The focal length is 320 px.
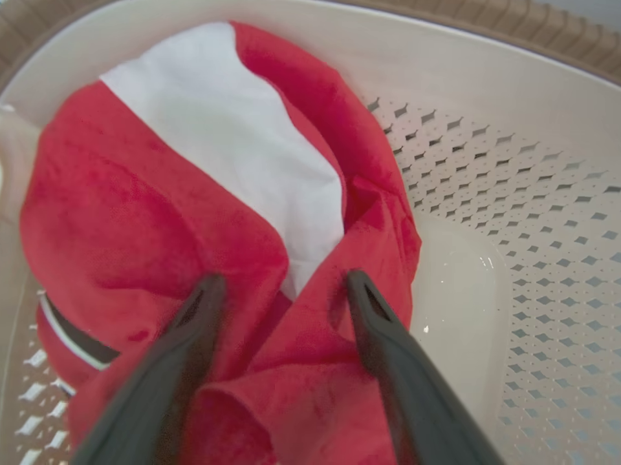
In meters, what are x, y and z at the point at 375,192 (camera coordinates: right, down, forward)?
(0.026, -0.016, 0.131)

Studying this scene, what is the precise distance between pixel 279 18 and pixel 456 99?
82 millimetres

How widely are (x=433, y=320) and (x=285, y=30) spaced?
0.202m

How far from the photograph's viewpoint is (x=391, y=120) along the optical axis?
0.505 feet

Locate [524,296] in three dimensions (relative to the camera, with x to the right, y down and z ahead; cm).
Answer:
(13.0, 3.9, 20.0)

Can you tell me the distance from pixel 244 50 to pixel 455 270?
0.197 m

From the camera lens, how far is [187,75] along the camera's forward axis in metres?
0.102

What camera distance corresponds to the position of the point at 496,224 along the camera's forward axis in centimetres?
20.6

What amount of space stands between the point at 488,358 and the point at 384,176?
0.159 metres

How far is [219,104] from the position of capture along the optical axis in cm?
10.4

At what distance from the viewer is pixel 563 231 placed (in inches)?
6.81

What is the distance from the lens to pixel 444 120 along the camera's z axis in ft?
0.494

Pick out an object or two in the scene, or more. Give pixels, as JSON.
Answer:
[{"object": "clothes", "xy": [153, 214]}]

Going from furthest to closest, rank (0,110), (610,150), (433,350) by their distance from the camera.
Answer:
(433,350), (610,150), (0,110)

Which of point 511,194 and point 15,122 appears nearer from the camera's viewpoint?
point 15,122

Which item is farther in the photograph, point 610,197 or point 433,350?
point 433,350

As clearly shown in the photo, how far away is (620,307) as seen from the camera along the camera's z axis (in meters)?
0.149

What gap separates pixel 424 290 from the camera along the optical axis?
9.05 inches
